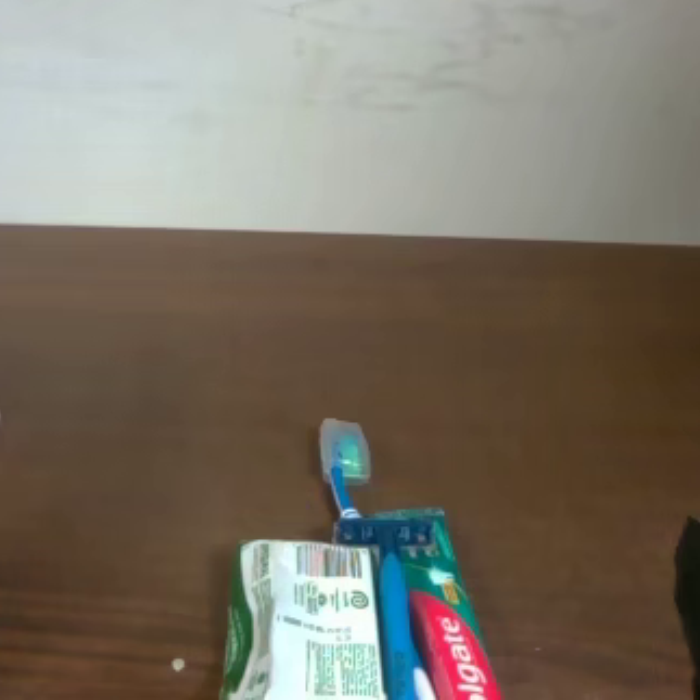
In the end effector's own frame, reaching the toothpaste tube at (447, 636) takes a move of 5.4 centimeters to the right, 14.5 centimeters down and 11.2 centimeters forward.
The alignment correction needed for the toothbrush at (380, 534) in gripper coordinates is 3.3 centimeters to the right and 13.5 centimeters down.
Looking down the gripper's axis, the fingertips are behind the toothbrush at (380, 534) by 15.5 centimeters.
